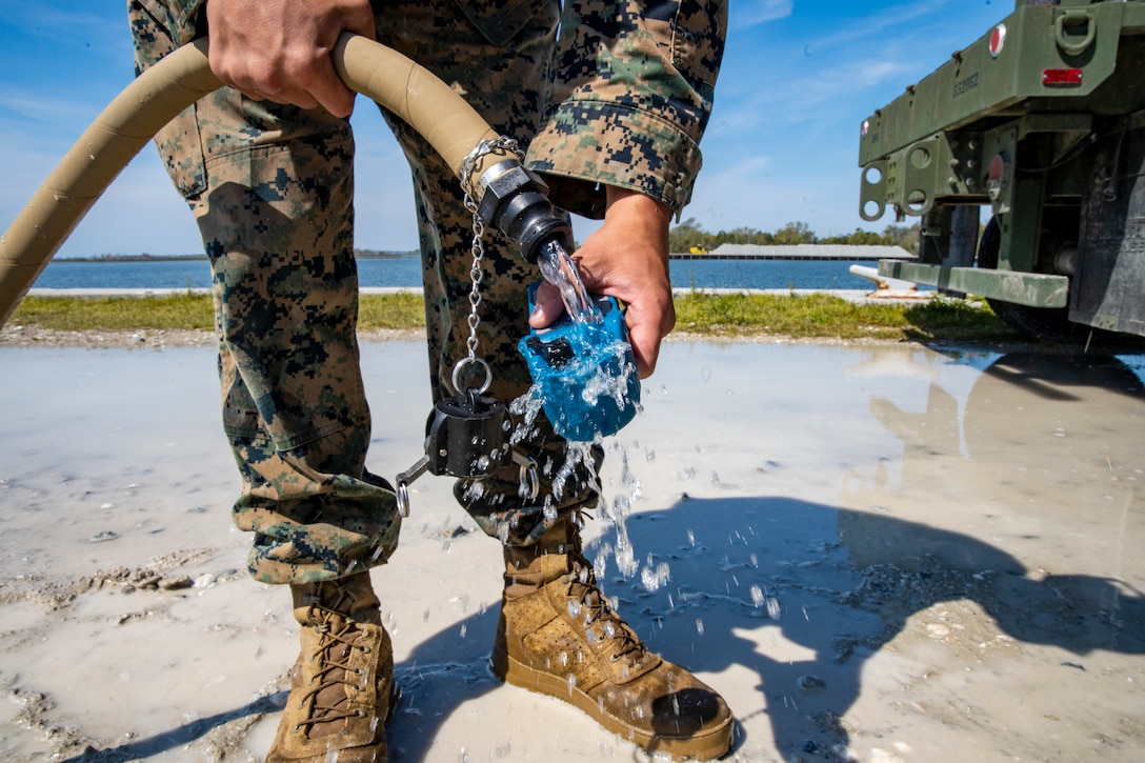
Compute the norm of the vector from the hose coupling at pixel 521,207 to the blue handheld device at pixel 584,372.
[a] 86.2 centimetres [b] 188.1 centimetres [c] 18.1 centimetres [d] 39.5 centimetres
[c]
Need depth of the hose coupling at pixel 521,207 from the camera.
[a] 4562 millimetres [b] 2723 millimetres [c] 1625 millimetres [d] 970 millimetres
[d]
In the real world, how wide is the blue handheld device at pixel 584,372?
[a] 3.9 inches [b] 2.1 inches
[a]
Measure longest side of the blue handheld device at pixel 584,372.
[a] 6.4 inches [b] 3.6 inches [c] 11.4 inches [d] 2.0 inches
[a]
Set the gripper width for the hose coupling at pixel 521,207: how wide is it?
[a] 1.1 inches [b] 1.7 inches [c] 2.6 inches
[c]
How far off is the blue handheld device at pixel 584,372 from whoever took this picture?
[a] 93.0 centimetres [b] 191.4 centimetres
[a]
